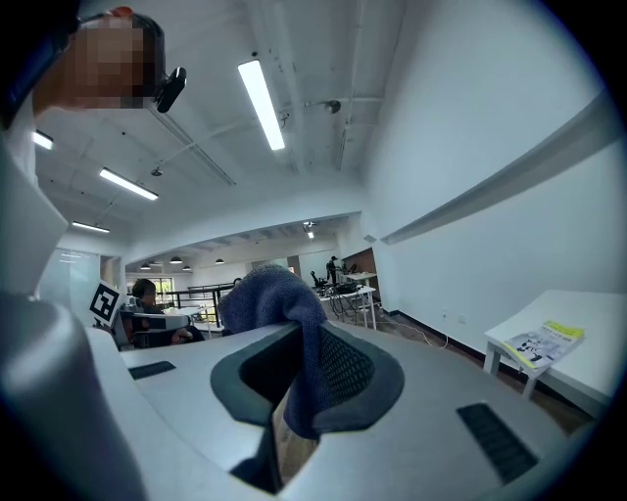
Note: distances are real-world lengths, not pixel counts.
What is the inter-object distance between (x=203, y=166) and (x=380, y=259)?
4098mm

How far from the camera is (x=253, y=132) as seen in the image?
1.987 metres

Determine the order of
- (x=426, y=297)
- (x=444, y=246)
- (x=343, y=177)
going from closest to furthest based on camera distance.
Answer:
1. (x=444, y=246)
2. (x=426, y=297)
3. (x=343, y=177)

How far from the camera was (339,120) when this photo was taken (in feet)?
6.256

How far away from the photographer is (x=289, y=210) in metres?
2.993

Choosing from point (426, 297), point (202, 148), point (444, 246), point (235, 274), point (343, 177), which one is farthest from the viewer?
point (235, 274)

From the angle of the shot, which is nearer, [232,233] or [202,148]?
[202,148]

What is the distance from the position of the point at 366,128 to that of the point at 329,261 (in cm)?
415.5

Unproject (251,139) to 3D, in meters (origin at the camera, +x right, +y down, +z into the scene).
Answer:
(-1.056, -1.890, 2.119)

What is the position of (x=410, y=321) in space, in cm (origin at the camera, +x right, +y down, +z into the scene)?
(162.0, 120.6, 201.4)

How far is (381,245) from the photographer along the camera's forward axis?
2707mm

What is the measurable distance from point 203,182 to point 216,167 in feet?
2.766

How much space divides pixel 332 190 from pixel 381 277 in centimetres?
205.5

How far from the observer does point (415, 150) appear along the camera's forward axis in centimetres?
116.9

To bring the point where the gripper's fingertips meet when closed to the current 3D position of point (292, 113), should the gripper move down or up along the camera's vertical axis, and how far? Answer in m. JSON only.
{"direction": "up", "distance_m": 1.926}

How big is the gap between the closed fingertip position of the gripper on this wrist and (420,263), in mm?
2176

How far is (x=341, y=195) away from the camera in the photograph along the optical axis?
9.699 ft

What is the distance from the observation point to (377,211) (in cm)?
250.9

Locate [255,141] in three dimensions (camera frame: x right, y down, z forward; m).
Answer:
(-1.004, -1.887, 2.181)

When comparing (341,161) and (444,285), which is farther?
(341,161)

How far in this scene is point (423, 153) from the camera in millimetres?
1079

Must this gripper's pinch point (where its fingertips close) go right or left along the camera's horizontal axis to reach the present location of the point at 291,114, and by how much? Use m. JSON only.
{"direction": "left", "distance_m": 0.283}

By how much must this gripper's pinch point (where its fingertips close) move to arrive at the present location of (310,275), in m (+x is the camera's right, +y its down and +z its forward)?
(-0.069, 0.932, 5.137)

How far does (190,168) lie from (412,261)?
4484mm

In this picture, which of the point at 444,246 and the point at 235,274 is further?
the point at 235,274

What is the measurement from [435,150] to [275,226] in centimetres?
283.5

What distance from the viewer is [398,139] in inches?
54.61
